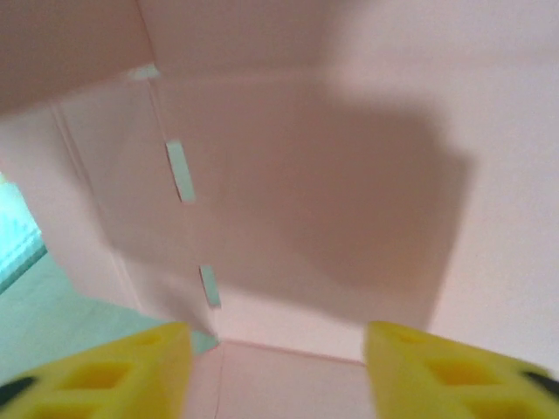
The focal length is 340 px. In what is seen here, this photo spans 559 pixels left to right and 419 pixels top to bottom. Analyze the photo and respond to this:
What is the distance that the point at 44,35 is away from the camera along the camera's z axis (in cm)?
6.9

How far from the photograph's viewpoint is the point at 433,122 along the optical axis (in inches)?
2.93

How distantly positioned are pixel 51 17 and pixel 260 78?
1.74 inches

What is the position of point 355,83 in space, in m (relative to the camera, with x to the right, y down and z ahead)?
(0.018, -0.028, 0.075)

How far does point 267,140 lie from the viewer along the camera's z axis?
0.293 feet

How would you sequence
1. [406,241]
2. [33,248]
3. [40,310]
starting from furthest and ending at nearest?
[33,248] → [40,310] → [406,241]

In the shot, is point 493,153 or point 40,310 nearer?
point 493,153

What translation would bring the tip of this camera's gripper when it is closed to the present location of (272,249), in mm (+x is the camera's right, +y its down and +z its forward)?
(-1, -23, 20)

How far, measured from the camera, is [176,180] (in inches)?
4.20

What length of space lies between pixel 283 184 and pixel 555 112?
0.062m

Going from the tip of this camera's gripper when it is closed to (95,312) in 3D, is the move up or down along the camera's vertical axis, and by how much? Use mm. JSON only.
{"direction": "down", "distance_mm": 54}

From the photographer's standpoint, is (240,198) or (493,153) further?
(240,198)

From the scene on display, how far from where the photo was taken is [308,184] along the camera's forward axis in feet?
0.307

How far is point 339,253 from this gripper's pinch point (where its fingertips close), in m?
0.032

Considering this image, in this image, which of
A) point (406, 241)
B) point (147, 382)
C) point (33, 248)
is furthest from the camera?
point (33, 248)

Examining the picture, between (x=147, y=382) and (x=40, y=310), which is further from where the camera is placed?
(x=40, y=310)

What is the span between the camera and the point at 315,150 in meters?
0.087

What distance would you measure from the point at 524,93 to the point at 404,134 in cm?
2.3

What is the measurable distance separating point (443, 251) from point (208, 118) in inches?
2.89

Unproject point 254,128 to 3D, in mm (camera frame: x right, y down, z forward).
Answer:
(-5, -21, 89)

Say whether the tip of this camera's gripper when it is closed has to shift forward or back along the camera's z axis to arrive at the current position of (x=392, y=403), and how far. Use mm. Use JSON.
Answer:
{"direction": "back", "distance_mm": 19}

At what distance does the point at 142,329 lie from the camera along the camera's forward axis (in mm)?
261

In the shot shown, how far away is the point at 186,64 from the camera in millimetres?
84

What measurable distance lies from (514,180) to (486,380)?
43 mm

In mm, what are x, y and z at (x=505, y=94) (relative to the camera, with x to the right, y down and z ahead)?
(46, -23, 67)

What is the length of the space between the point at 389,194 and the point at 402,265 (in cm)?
2.5

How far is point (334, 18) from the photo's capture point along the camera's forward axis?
69mm
